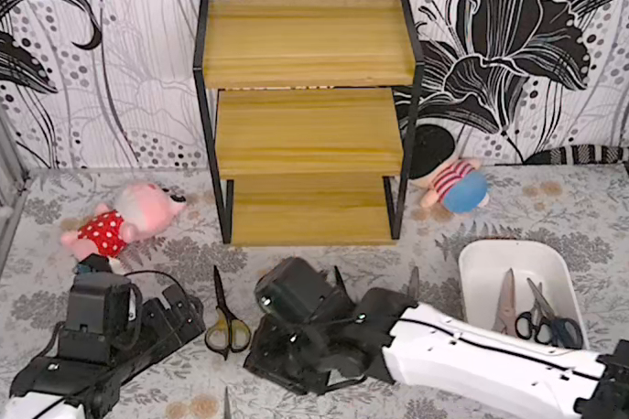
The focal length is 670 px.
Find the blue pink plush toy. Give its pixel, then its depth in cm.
(460, 188), 113.8 cm
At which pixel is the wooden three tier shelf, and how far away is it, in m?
(307, 98), 1.134 m
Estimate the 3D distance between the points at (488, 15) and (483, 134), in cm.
24.0
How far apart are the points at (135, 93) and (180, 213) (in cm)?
22.0
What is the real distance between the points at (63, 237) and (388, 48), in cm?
58.8
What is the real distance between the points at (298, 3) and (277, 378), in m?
0.57
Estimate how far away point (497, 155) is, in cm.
125.7
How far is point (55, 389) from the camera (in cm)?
58.6
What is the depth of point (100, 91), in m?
1.14
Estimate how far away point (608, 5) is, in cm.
102.7
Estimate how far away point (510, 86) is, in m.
1.15
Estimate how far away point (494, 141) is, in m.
1.23
